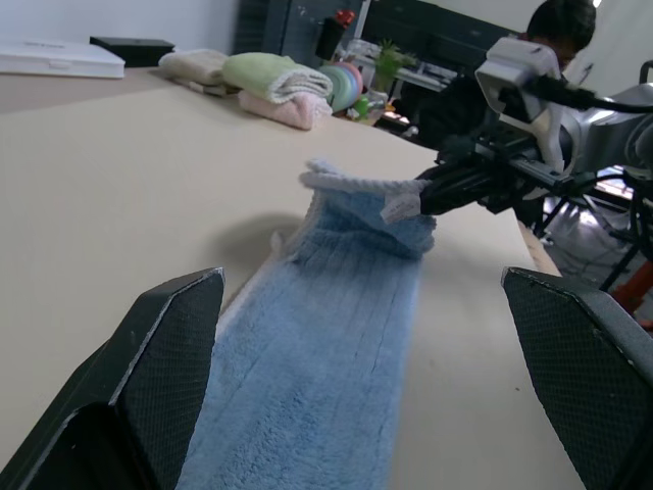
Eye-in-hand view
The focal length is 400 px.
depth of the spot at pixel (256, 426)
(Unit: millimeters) I'd say 175 mm.
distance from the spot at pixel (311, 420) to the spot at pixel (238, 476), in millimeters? Around 44 mm.
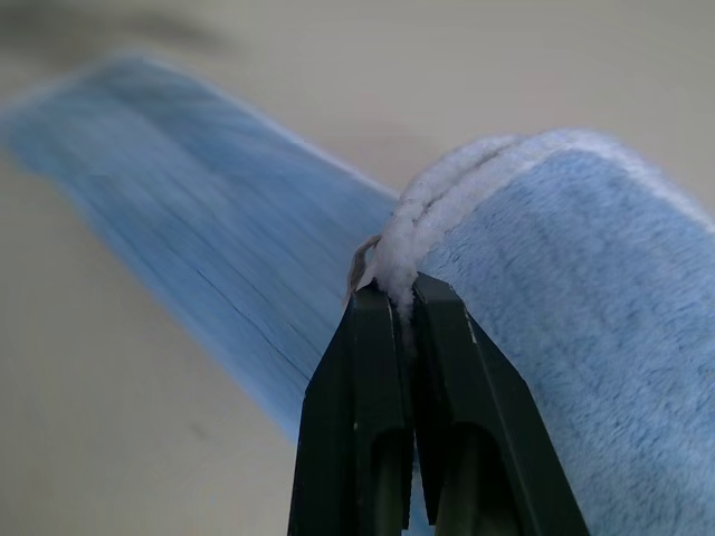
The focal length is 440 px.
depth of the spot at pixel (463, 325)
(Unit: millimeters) I'd say 71 mm.
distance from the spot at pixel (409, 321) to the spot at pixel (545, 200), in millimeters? Around 54 mm.
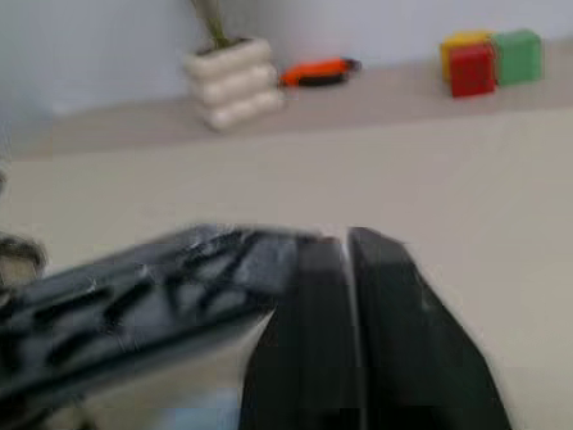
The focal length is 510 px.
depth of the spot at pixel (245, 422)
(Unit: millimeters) I'd say 62 mm.
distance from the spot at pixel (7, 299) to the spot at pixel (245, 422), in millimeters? Around 72 mm.
